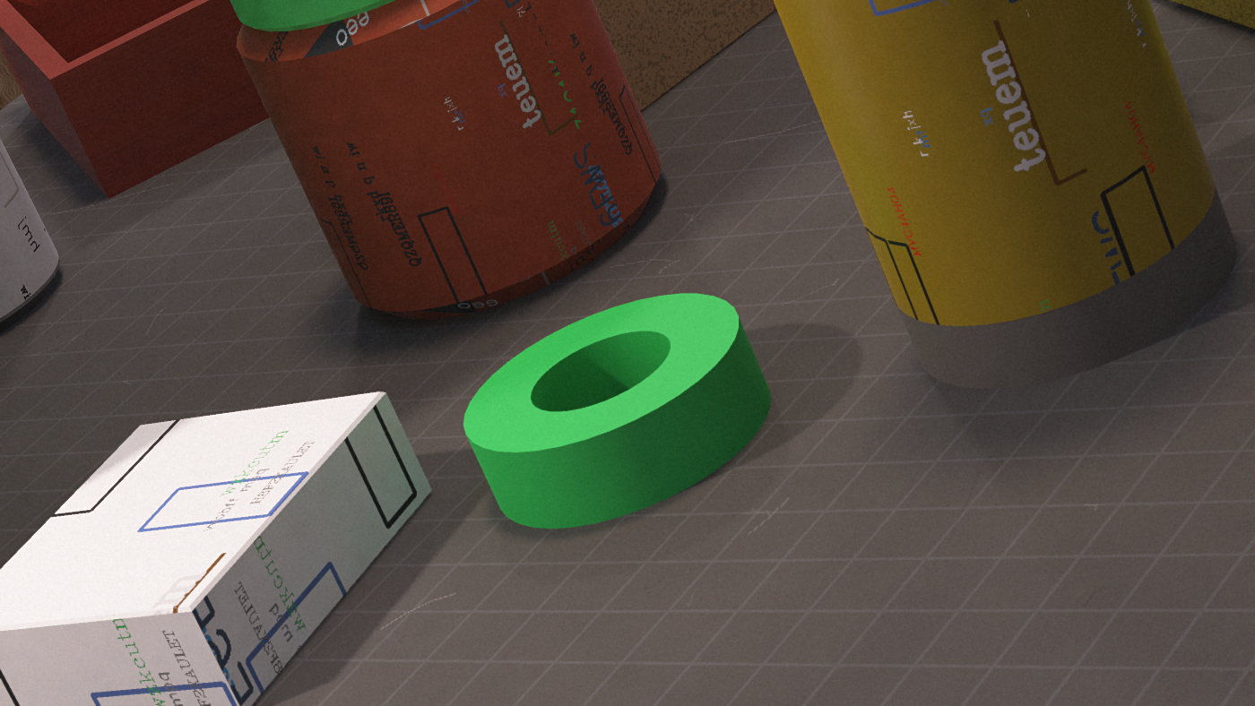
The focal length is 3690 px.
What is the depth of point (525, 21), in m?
0.865
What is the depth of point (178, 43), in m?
1.075
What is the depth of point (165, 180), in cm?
107.5
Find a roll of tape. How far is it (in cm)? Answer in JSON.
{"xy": [618, 411], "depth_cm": 75.8}
